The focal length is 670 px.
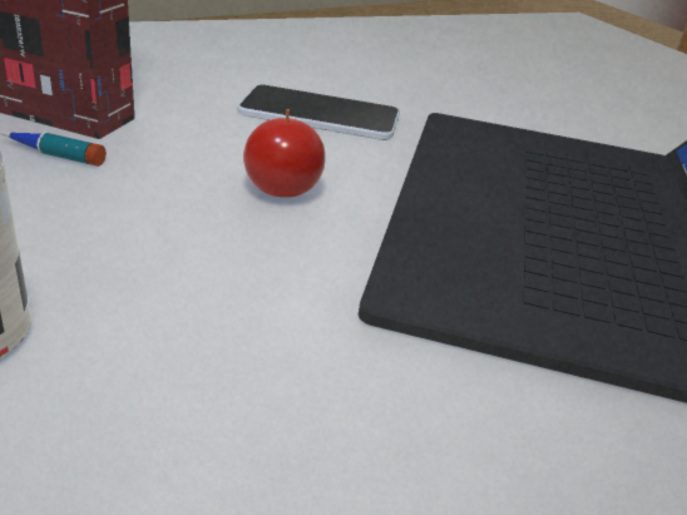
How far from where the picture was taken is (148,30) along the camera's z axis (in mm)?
869

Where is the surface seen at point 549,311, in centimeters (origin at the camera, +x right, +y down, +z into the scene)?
(13.1, 3.4, 43.3)

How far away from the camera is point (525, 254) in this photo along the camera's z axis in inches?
19.06

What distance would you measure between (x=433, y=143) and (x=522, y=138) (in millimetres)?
98

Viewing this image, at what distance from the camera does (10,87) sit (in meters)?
0.592

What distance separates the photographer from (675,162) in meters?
0.648

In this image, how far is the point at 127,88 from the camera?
0.607 meters

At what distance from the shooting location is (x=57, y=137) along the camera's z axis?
0.545m

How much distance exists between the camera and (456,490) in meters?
0.324

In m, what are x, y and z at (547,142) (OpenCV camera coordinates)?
(0.200, -0.114, 0.666)

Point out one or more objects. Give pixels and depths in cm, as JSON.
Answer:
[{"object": "laptop", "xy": [622, 252], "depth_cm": 50.4}, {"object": "phone", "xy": [322, 112], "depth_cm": 67.8}, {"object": "marker", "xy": [62, 147], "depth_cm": 54.1}]

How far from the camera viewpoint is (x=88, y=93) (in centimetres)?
56.8

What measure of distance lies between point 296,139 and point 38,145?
0.221 metres
